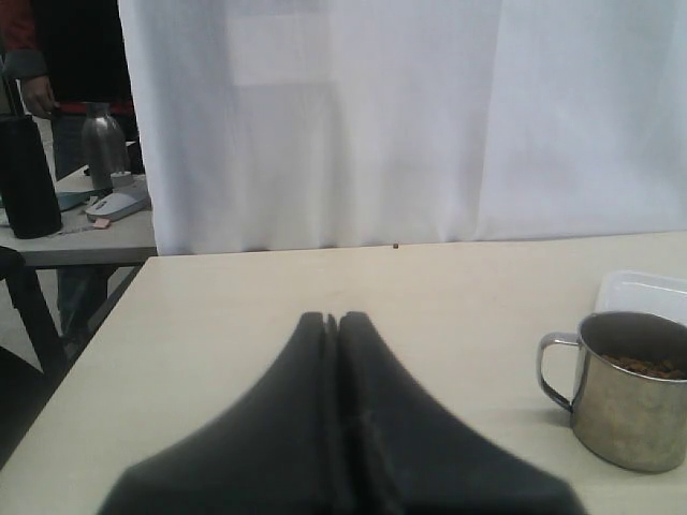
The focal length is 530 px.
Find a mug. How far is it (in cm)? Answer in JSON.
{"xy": [628, 415], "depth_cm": 33.4}
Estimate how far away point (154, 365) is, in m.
0.471
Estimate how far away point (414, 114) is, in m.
0.614
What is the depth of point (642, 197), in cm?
67.1
